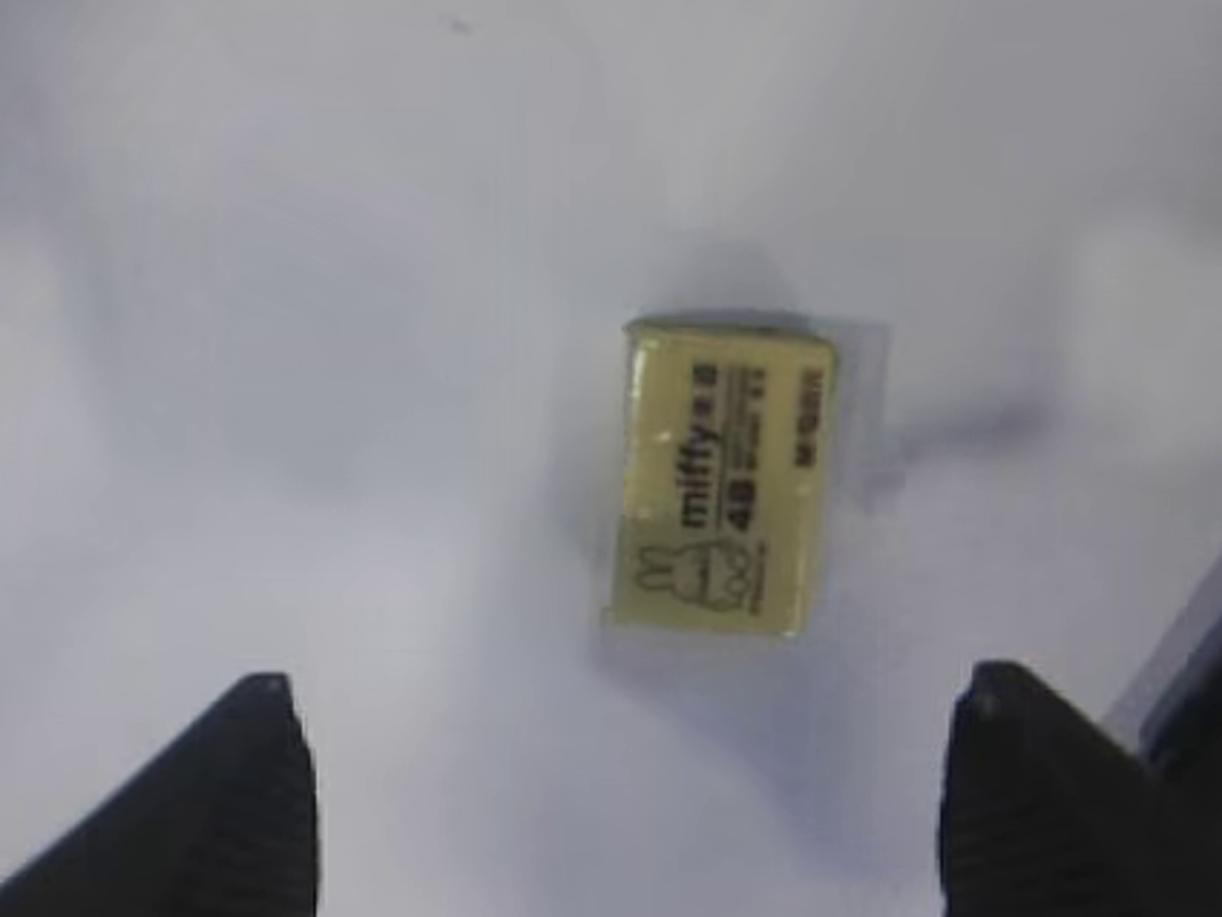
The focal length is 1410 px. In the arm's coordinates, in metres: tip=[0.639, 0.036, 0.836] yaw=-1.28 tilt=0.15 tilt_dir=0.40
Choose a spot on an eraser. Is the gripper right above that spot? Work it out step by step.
Eraser: pixel (717, 472)
Going straight down, the gripper lands at: (620, 578)
Error right in the picture ~ 0.010 m
Error up in the picture ~ 0.012 m
Picture right, in the arm's axes = (cos(yaw), sin(yaw)) = (cos(-1.28), sin(-1.28)) = (0.287, -0.958)
Picture up, in the arm's axes = (-sin(yaw), cos(yaw)) = (0.958, 0.287)
Move = error right * picture right + error up * picture up = 0.010 * (0.287, -0.958) + 0.012 * (0.958, 0.287) = (0.014, -0.006) m
Target = tip + move = (0.639, 0.036) + (0.014, -0.006) = (0.653, 0.030) m
Distance to move = sqrt(0.014**2 + (-0.006)**2) = 0.015 m
Lined up (within 0.02 m)? 0.015 < 0.02, so yes
